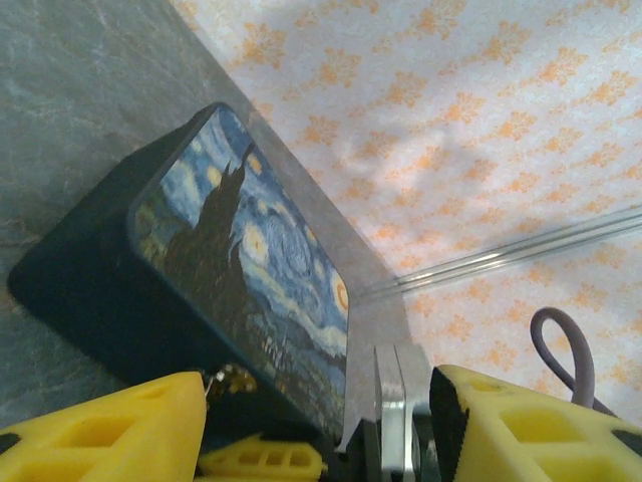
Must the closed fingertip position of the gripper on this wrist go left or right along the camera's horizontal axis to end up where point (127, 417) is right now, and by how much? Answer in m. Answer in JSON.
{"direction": "left", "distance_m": 0.036}

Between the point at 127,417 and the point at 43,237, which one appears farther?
the point at 43,237

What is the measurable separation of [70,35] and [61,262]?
169mm

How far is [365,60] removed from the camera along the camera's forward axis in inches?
18.43

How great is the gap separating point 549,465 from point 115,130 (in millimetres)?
268

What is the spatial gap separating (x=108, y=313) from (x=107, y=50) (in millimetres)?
196

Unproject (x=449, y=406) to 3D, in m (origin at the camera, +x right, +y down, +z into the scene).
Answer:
(0.027, 0.033, 0.079)

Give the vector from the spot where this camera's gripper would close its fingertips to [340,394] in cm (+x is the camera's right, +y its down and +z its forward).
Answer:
(1.4, 5.7, 14.4)

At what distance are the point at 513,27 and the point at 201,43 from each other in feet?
1.143

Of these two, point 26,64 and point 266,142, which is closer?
point 26,64

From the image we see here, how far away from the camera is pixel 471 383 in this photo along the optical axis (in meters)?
0.080

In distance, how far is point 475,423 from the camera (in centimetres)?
6.6

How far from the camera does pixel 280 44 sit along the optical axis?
44.1 cm

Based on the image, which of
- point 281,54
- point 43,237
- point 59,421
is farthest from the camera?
point 281,54

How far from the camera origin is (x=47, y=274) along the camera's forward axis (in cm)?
15.1

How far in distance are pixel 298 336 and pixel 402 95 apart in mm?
405

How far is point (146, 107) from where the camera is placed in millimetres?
280

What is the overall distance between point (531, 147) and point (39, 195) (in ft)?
2.104

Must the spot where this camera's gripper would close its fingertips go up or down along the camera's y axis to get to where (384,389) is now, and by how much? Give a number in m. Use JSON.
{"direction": "down", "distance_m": 0.023}

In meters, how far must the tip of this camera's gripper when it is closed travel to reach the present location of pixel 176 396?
0.033

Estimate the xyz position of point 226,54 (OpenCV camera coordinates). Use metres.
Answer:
(-0.101, -0.209, 0.439)

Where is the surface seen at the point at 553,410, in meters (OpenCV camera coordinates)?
(0.042, 0.029, 0.068)

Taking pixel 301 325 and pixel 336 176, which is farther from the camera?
pixel 336 176

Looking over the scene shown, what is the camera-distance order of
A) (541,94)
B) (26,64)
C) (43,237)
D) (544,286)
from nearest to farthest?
(43,237) < (26,64) < (541,94) < (544,286)

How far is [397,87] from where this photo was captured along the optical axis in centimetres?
50.3

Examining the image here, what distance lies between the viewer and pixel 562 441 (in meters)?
0.064

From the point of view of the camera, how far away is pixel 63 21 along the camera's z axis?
0.235 m
